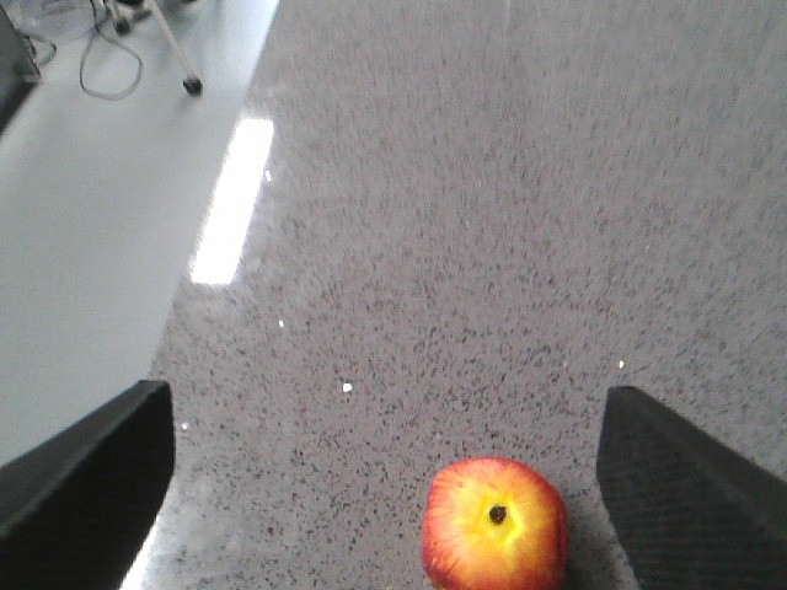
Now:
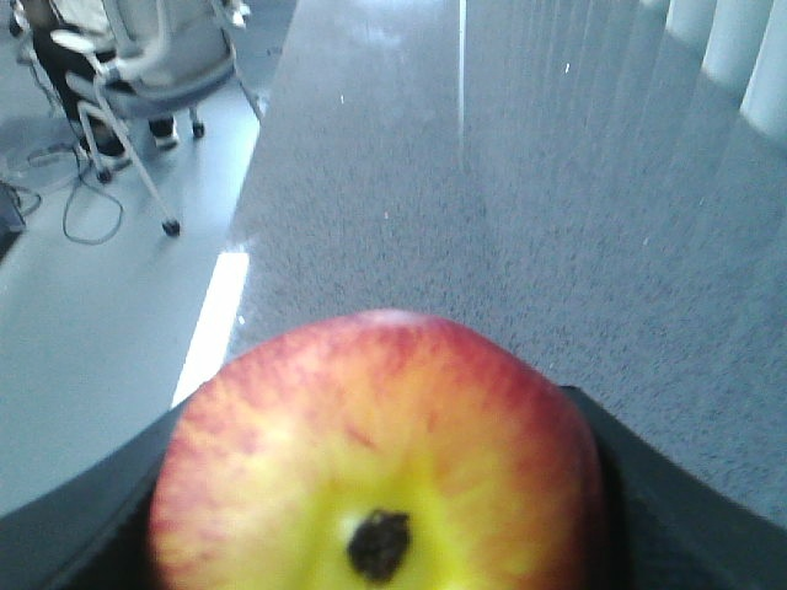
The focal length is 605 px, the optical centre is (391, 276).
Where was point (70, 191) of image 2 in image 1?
[87, 41]
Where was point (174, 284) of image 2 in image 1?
[195, 148]
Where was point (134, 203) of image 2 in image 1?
[154, 57]
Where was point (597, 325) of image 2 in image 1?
[701, 206]
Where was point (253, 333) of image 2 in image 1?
[282, 191]
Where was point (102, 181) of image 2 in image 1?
[120, 32]
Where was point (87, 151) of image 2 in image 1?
[104, 1]
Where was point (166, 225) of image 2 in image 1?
[187, 83]
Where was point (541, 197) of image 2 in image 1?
[636, 49]
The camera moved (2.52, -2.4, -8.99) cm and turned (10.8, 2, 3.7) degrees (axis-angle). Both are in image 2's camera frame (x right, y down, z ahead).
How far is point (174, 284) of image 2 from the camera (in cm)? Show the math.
Same point in image 1: (195, 148)
Lens distortion: small
Corrected for the turn = (195, 148) rotated by (-10.8, -2, -3.7) degrees = (171, 276)
Shift in y = 276 - 284 = -8 px, too small to triangulate
Estimated depth ≈ 192.5 cm
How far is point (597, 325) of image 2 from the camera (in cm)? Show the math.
Same point in image 1: (701, 206)
Lens distortion: small
Corrected for the turn = (701, 206) rotated by (-10.8, -2, -3.7) degrees = (671, 302)
Shift in x = 671 - 597 = 74 px
Pixels from centre = 671 - 391 = 280 px
Depth = (focal length * move right - pixels from centre * move ahead) / shift = (605 * 2.52 - 280 * (-8.99)) / 74 = (1524.6 - (-2517.2)) / 74 = 4041.8 / 74 = 54.6 cm
